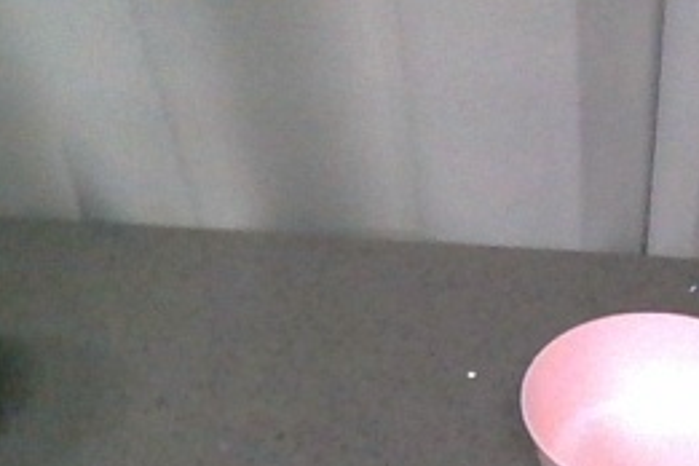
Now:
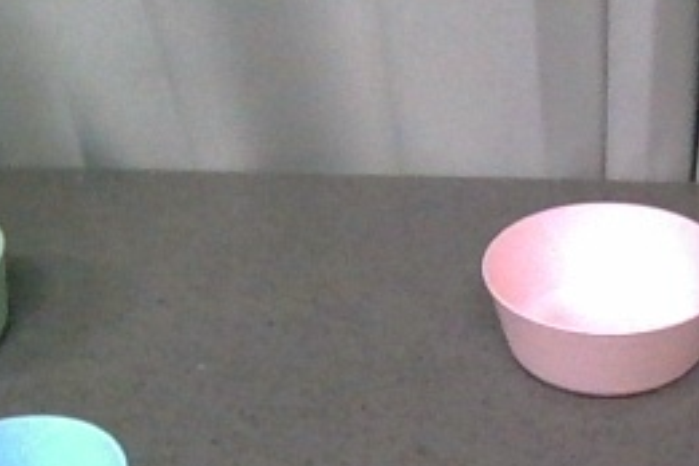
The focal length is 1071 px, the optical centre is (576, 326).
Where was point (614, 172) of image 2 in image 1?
[656, 244]
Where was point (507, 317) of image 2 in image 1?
[547, 462]
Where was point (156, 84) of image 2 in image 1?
[158, 133]
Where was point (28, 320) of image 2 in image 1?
[13, 422]
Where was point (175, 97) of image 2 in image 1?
[179, 148]
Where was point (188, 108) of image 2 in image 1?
[193, 160]
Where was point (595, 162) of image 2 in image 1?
[637, 233]
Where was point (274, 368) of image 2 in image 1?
out of view
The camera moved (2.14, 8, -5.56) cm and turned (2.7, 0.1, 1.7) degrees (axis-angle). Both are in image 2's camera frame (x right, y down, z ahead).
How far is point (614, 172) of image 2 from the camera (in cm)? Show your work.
In image 1: (656, 244)
Lens distortion: small
Corrected for the turn = (656, 244) rotated by (-2.7, -0.1, -1.7) degrees = (652, 292)
Shift in y = 292 - 172 = 120 px
Pixels from centre = 292 - 326 = -34 px
Depth = (focal length × move down - pixels from centre × move ahead) / shift = (1071 × 8 - (-34) × (-5.56)) / 120 = (8568 - 189.04) / 120 = 8378.96 / 120 = 69.8 cm
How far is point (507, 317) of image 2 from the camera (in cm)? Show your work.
In image 1: (547, 462)
Lens distortion: small
Corrected for the turn = (547, 462) rotated by (-2.7, -0.1, -1.7) degrees = (550, 514)
Shift in y = 514 - 317 = 197 px
Pixels from centre = 514 - 326 = 188 px
Depth = (focal length × move down - pixels from centre × move ahead) / shift = (1071 × 8 - 188 × (-5.56)) / 197 = (8568 - (-1045.28)) / 197 = 9613.28 / 197 = 48.8 cm
